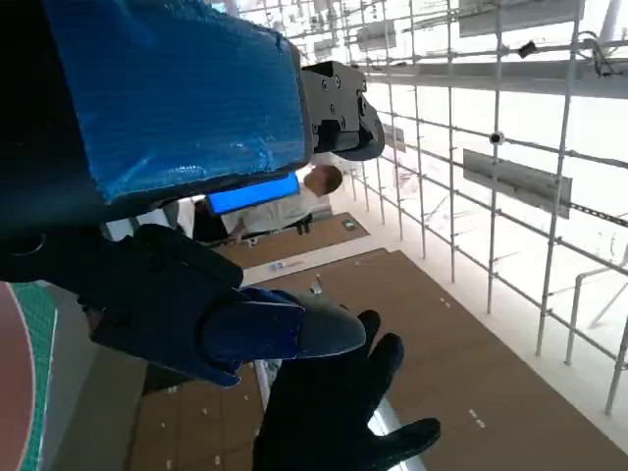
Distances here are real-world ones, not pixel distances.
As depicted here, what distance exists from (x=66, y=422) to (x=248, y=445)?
0.93m

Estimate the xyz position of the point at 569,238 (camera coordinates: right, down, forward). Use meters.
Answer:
(1.822, 0.006, 2.705)

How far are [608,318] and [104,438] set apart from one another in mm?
3127

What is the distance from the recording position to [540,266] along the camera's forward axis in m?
2.93

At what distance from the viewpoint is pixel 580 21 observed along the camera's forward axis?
2.17m

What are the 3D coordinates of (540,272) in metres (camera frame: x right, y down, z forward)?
(1.745, 0.263, 2.931)

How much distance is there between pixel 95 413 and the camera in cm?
205.6

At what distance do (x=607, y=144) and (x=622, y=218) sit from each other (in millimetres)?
458

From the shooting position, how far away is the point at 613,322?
244.0 cm

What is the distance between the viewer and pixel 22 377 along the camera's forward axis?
0.931ft

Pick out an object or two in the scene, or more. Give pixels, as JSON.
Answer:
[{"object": "bowl", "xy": [9, 393]}]

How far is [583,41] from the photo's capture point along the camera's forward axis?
7.153 ft

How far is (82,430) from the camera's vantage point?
190.2 cm

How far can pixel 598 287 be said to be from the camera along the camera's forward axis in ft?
8.32
